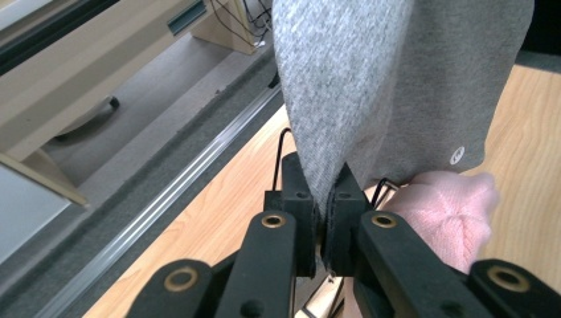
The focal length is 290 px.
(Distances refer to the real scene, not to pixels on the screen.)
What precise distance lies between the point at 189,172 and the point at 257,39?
924 mm

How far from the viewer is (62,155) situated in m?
1.491

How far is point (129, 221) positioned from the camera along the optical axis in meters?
1.167

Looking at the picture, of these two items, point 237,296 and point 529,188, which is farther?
point 529,188

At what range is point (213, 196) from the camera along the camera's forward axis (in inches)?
17.04

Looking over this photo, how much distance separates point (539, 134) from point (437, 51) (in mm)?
359

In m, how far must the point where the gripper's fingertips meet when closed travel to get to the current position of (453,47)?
0.091

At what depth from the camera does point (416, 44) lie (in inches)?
4.55

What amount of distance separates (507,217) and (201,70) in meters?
1.608

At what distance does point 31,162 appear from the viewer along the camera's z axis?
45.21 inches

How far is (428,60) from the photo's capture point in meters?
0.127

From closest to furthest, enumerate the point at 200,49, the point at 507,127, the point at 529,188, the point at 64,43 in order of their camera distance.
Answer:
the point at 529,188 < the point at 507,127 < the point at 64,43 < the point at 200,49

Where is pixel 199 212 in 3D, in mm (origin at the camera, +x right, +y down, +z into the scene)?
(-121, 79, 422)

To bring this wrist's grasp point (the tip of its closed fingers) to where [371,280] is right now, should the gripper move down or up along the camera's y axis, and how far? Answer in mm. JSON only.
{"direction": "down", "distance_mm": 22}

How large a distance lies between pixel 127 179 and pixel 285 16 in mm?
1416

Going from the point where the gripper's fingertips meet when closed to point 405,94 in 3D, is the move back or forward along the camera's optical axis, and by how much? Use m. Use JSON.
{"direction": "forward", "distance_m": 0.025}

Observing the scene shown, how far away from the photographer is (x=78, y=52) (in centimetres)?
102.9

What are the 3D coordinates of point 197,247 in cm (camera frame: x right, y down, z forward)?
(-11.4, 12.0, 39.1)

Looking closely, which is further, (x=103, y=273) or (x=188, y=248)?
(x=103, y=273)

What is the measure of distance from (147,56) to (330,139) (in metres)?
1.350

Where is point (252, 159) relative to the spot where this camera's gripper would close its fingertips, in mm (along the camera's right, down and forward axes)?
(-56, -7, 344)

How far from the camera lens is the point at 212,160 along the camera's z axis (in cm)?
125.2

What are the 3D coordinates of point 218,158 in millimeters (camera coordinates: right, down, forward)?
(-271, -3, 1252)

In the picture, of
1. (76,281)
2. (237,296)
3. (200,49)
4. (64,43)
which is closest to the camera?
(237,296)

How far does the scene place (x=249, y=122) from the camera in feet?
4.381

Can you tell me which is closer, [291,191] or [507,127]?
[291,191]

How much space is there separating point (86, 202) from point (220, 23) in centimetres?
111.8
